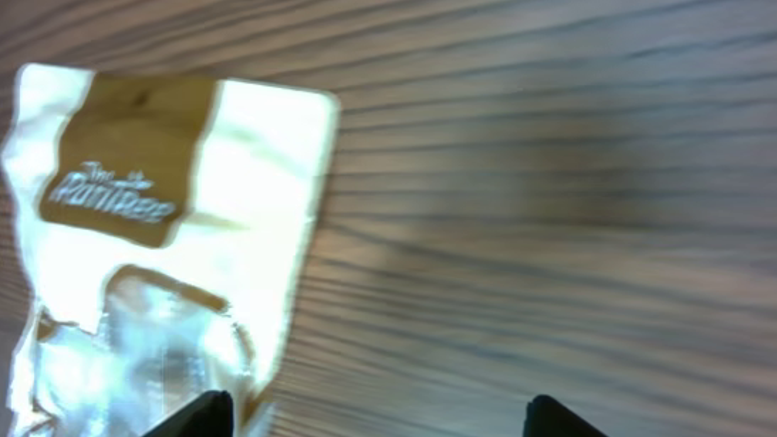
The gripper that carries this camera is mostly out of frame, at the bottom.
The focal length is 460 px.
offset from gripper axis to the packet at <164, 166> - Left 7.9 cm, up 2.9 cm.
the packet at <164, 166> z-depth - 16.6 cm.
